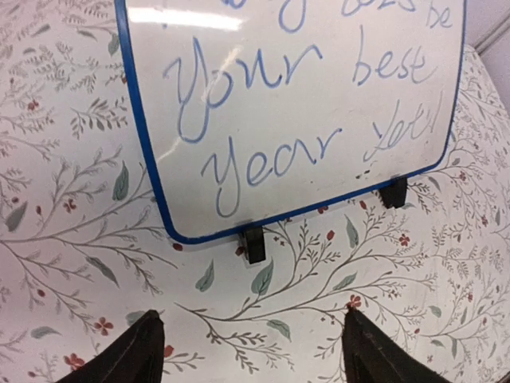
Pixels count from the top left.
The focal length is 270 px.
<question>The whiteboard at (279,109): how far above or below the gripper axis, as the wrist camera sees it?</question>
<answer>Up by 2.4 inches</answer>
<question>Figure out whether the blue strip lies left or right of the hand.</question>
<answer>Left</answer>
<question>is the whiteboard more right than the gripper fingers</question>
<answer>Yep</answer>
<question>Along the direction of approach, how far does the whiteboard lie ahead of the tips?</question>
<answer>About 4.2 inches</answer>
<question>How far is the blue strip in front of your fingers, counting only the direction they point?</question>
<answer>About 2.7 inches</answer>
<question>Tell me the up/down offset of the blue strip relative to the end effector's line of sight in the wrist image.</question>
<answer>Up by 4.7 inches</answer>
